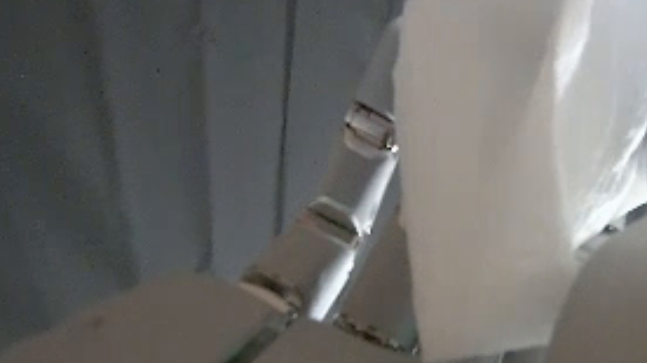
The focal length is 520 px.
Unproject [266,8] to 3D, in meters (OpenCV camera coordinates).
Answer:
(-0.048, -0.159, 0.588)

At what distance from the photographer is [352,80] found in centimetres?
64.7

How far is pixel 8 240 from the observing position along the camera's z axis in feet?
2.136

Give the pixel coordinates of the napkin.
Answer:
[514, 127]

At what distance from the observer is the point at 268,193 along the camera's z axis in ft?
2.285

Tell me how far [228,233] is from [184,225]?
4.9 cm

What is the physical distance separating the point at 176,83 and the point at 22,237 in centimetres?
21.9

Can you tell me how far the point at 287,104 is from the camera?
643mm

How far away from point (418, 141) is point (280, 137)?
577 millimetres

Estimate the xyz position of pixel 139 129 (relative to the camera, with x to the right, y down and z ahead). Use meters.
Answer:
(-0.173, -0.044, 0.622)

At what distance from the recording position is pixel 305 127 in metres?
0.662

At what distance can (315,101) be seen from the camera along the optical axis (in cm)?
64.9

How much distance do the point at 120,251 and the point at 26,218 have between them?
0.088 m

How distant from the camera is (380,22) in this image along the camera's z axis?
0.618m

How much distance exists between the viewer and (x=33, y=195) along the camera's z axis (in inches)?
24.99
